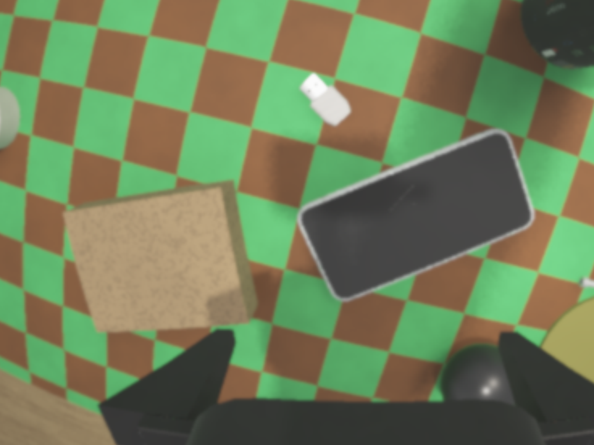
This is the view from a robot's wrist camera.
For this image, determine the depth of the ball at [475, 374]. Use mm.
255 mm.

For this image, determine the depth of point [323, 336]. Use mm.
310 mm.

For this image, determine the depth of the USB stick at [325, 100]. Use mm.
262 mm.

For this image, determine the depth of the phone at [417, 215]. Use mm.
272 mm.

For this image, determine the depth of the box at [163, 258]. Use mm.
275 mm.

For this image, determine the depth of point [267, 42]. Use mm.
265 mm.

